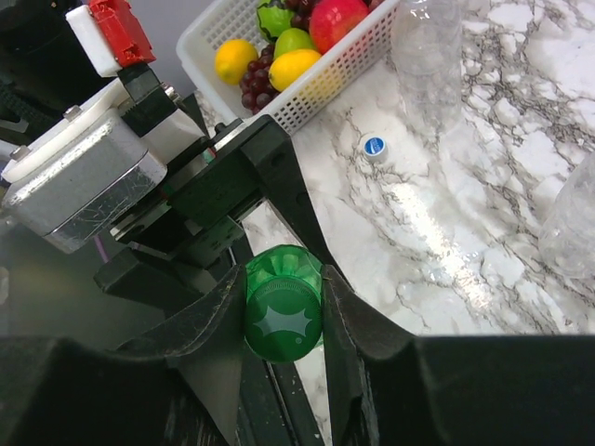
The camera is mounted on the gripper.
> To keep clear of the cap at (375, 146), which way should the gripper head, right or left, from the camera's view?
left
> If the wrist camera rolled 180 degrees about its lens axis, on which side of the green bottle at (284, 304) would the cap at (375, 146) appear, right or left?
left
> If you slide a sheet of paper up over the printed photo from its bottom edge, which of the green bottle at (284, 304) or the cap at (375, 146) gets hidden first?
the green bottle
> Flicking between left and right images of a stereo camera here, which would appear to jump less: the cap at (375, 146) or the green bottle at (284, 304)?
the cap
